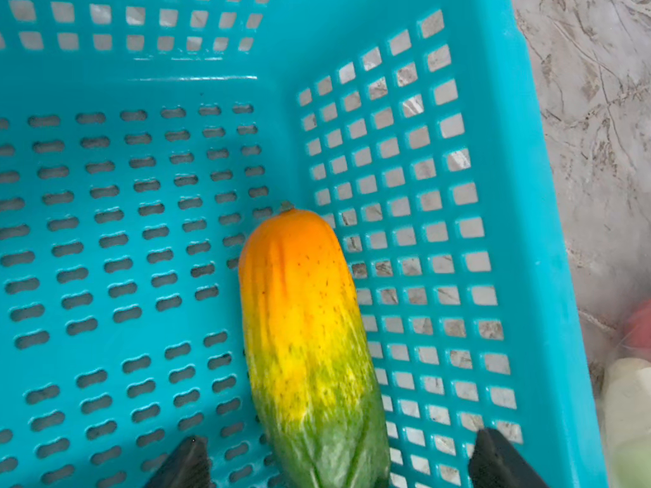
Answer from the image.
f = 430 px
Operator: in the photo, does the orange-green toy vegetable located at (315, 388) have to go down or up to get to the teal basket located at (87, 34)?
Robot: up
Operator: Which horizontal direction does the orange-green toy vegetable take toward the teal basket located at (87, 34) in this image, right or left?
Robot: left
